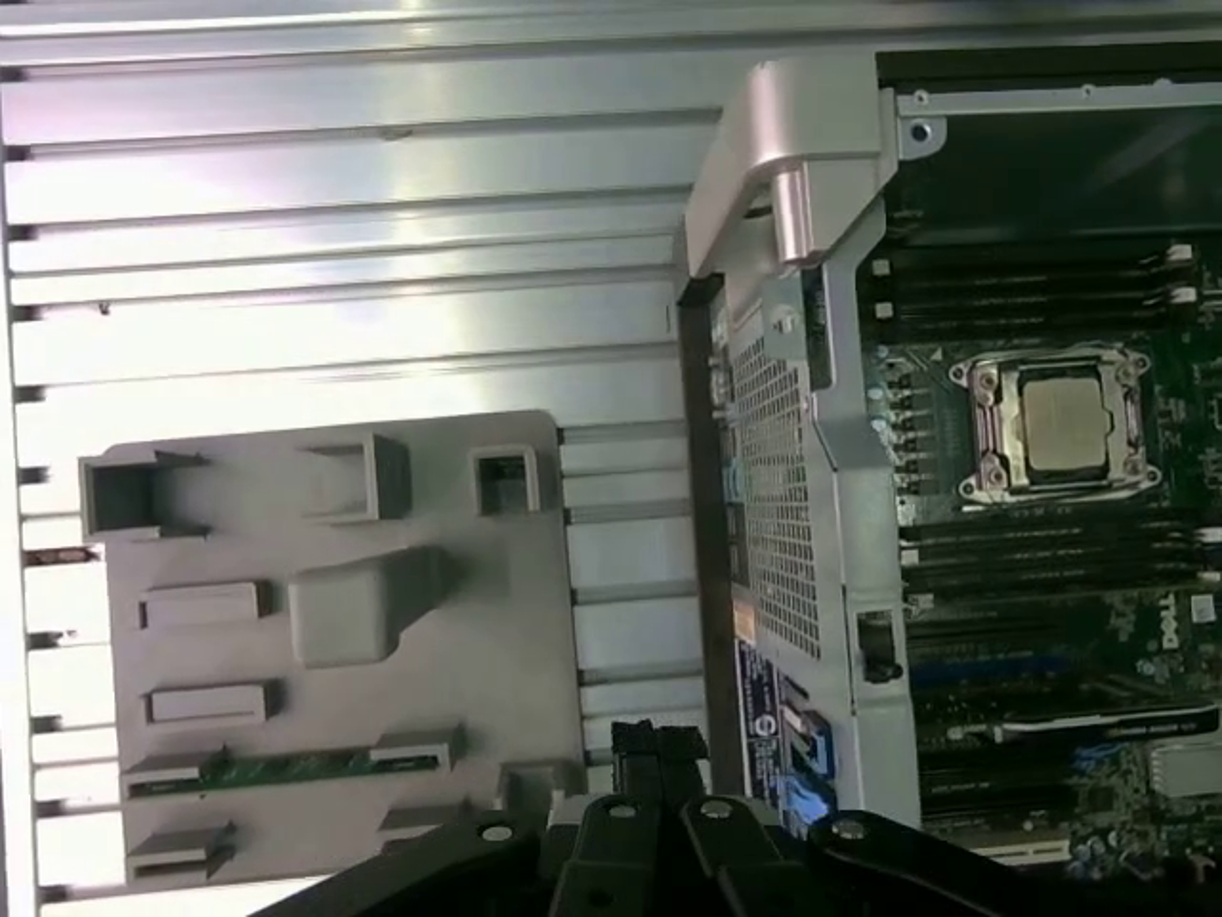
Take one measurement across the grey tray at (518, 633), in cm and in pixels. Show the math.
True size ≈ 21.7 cm
Opposite edges: (113, 668), (572, 628)
Size in pixels = √((572 - 113)² + (668 - 628)²) = 461 px
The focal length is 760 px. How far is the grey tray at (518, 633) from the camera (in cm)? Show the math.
Depth = focal length × true size / size in pixels = 760 × 21.7 / 461 = 35.8 cm
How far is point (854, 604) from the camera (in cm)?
20.7
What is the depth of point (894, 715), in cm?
20.6
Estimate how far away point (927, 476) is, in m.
0.360
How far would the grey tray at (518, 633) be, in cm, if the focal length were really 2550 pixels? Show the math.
Depth = focal length × true size / size in pixels = 2550 × 21.7 / 461 = 120.0 cm
